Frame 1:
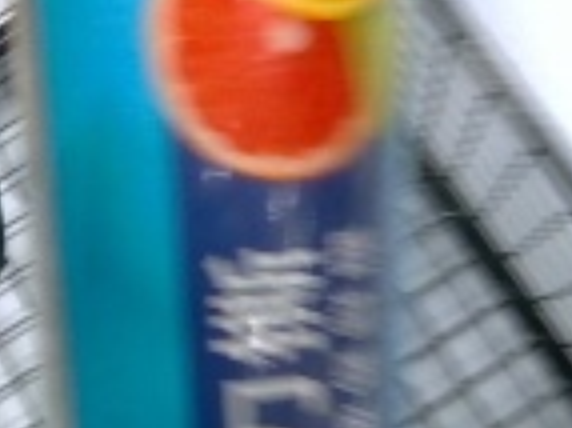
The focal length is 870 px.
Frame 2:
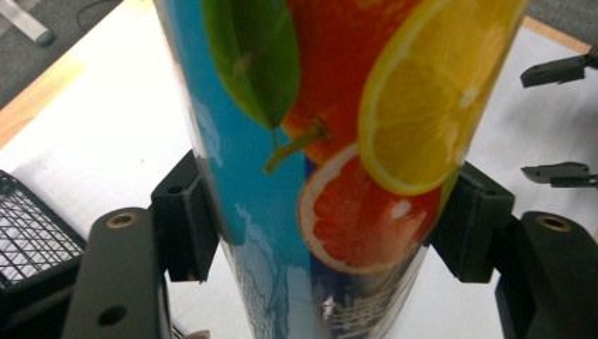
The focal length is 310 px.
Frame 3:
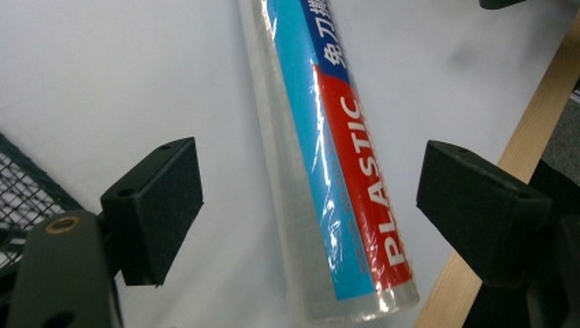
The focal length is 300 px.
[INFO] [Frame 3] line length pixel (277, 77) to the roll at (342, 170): 6.2 centimetres.
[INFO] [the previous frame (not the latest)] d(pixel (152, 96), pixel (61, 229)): 15.4 centimetres.
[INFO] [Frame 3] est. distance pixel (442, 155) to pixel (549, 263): 3.8 centimetres.
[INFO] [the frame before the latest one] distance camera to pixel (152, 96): 32.5 centimetres.
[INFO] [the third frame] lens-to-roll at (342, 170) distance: 13.0 centimetres.
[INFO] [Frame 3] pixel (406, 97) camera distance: 21.0 centimetres.
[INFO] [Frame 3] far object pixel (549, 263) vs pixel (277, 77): Pixel (277, 77).
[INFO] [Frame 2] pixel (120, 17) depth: 36.3 centimetres.
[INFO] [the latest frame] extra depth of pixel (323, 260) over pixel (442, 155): 3.1 centimetres.
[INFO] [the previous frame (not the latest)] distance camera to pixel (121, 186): 29.3 centimetres.
